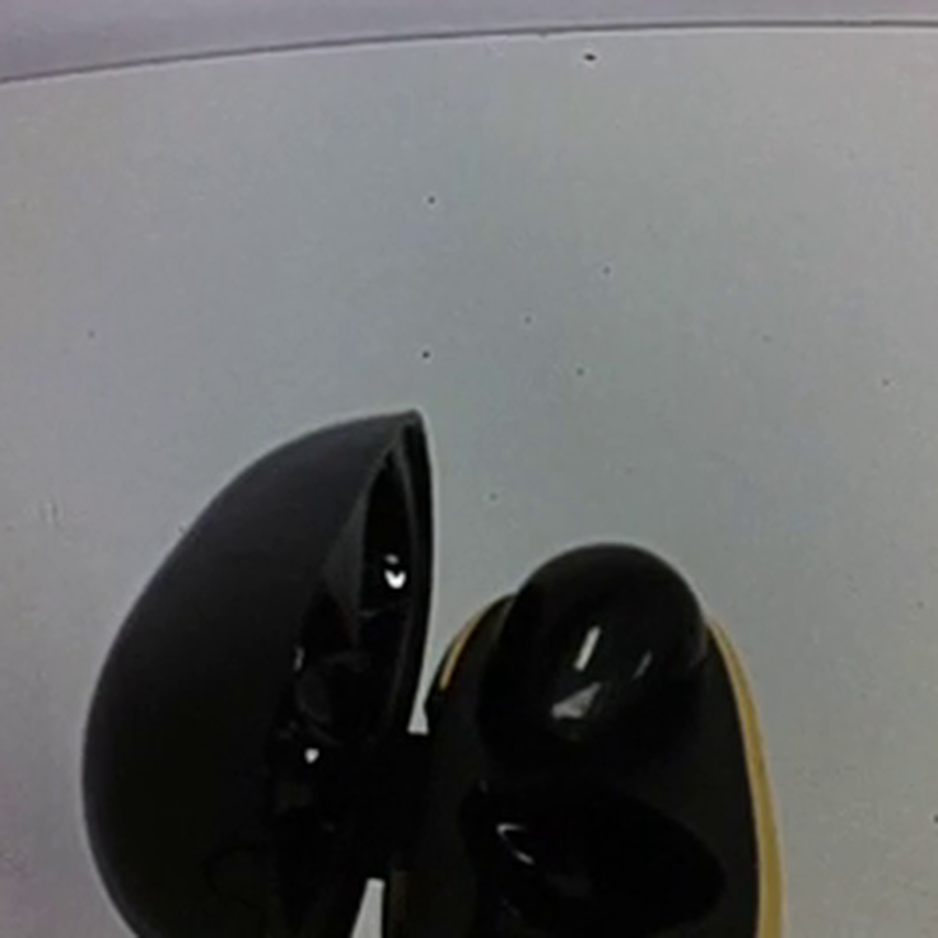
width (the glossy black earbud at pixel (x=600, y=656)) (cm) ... 1.5
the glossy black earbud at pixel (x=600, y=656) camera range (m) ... 0.083
